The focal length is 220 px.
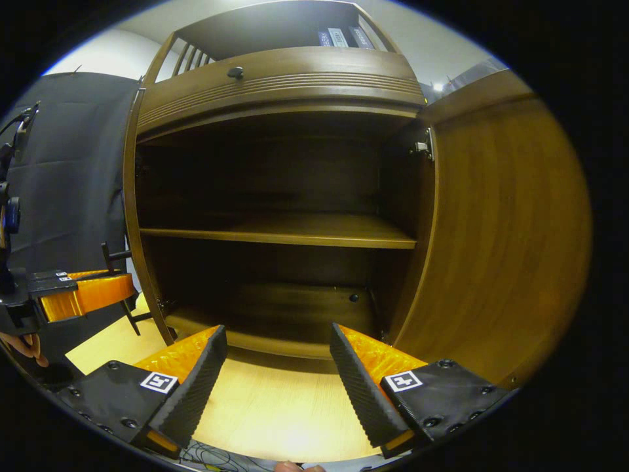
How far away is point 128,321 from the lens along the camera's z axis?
1.407ft

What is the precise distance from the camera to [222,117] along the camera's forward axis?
25.1cm

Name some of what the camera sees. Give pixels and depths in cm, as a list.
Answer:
- brown wooden shoe cabinet (277, 84): 22.7 cm
- bare shelves (277, 231): 32.3 cm

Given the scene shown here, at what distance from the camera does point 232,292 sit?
59.1cm

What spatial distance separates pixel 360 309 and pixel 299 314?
168mm

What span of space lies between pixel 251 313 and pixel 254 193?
1.282 ft

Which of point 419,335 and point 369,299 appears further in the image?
point 369,299

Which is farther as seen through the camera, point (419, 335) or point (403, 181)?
point (403, 181)

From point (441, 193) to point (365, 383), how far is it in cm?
24.0

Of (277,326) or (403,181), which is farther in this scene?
(277,326)

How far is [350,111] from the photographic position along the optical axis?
248 mm

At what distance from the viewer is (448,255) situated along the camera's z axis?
8.25 inches

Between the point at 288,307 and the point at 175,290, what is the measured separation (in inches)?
12.52

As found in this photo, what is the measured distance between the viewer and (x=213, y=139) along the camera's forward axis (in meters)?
0.427

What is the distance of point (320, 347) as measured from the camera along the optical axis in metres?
0.395

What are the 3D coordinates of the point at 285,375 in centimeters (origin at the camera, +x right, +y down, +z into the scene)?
(-4.9, 36.1, 38.0)

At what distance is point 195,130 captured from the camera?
291 mm

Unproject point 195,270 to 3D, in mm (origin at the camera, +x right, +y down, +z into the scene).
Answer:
(-359, 120, 558)
